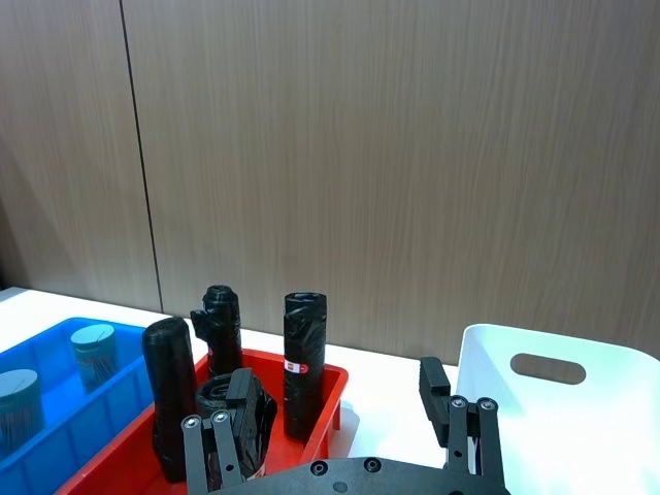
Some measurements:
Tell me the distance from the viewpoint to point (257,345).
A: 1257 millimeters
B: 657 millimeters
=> B
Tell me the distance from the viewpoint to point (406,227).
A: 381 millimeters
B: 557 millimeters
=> B
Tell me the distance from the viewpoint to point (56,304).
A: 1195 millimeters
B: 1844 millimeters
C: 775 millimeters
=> C
